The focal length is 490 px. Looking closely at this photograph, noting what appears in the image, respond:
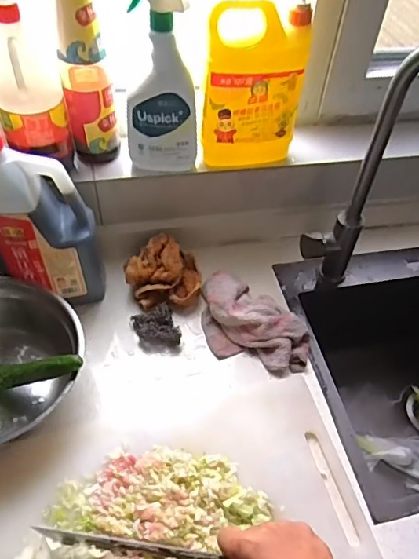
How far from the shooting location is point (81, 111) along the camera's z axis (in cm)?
74.5

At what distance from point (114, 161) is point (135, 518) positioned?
552 mm

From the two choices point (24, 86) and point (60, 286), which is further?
point (60, 286)

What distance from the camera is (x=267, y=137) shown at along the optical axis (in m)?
0.800

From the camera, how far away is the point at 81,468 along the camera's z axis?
602 mm

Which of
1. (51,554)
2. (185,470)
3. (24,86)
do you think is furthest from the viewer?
(24,86)

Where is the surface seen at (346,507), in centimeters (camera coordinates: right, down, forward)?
(17.8, 29.6, 59.2)

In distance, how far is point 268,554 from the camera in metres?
0.398

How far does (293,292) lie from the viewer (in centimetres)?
85.8

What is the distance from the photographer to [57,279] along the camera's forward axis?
734mm

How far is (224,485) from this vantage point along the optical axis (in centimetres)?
56.7

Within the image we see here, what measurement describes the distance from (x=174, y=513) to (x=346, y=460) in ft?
0.824

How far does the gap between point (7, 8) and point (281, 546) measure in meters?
0.660

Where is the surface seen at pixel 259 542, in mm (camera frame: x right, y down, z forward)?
(44, 232, 402)

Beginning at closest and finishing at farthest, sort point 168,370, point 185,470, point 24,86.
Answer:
point 185,470 < point 24,86 < point 168,370

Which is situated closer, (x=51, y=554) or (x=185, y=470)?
(x=51, y=554)

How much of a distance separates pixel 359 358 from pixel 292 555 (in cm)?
86.6

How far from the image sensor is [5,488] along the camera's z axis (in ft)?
1.926

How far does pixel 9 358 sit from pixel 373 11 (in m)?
0.784

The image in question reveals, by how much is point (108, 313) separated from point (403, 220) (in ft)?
2.036

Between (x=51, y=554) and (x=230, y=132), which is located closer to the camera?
(x=51, y=554)

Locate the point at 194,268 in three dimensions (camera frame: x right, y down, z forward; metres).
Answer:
(-0.025, -0.016, 0.832)

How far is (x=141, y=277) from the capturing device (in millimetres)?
781
